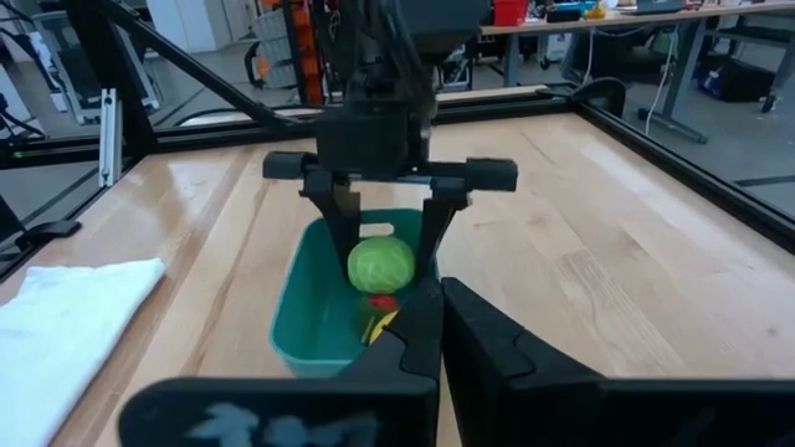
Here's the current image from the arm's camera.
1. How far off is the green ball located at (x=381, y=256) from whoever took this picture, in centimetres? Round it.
29
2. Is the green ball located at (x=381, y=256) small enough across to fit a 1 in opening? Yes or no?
No.
